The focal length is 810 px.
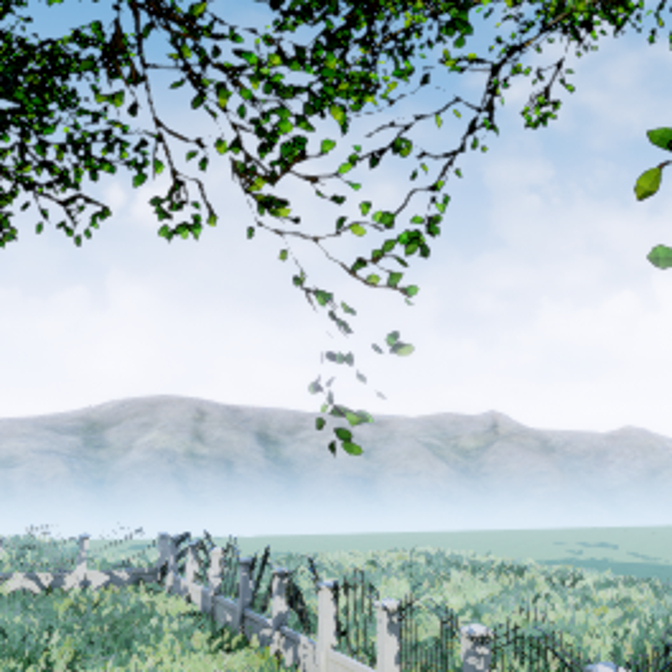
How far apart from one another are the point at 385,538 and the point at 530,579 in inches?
1372

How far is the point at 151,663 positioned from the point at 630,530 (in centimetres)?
7074

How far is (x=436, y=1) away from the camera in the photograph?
1972 cm

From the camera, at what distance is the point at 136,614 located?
2956 cm

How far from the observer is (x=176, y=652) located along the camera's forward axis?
2212 cm

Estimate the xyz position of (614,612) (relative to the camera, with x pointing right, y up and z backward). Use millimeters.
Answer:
(9598, -8970, -29526)

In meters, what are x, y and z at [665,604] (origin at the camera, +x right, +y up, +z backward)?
(11.94, -9.20, -30.97)

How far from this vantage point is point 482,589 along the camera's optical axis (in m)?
34.4

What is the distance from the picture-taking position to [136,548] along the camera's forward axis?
203 ft

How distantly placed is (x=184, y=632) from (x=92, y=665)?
500 centimetres

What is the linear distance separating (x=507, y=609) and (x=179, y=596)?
12081 mm

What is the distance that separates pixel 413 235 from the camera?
12.8m

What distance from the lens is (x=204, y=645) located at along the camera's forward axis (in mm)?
25125

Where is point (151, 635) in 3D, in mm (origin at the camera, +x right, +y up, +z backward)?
(-5335, -8397, -26582)

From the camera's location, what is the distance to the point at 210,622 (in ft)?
92.6

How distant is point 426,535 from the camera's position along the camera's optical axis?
75.3 metres
